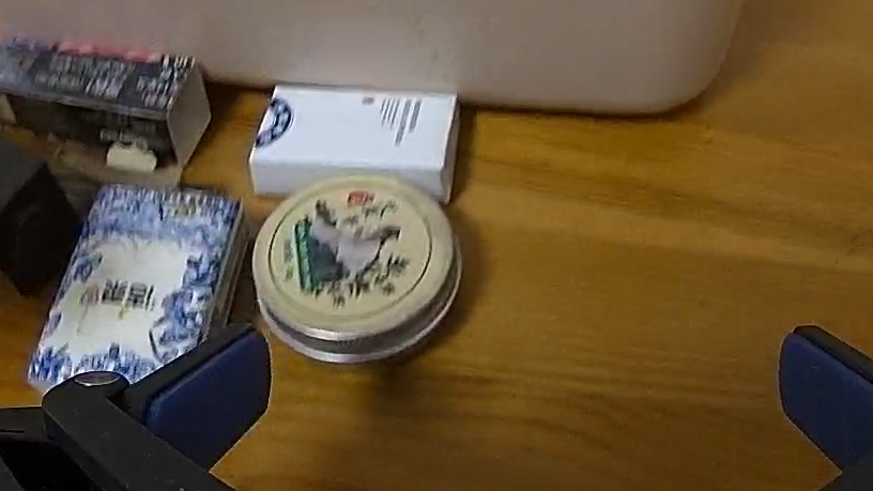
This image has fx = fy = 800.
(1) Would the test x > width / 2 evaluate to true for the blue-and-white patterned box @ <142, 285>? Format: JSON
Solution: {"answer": "no"}
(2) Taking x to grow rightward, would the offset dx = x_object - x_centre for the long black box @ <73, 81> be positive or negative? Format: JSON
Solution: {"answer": "negative"}
